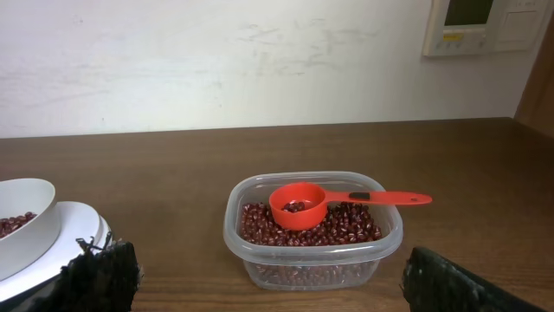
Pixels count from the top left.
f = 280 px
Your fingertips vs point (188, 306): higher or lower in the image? higher
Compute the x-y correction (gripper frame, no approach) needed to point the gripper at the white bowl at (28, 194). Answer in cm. 27.5cm left and 9.7cm down
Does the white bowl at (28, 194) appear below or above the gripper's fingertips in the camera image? above
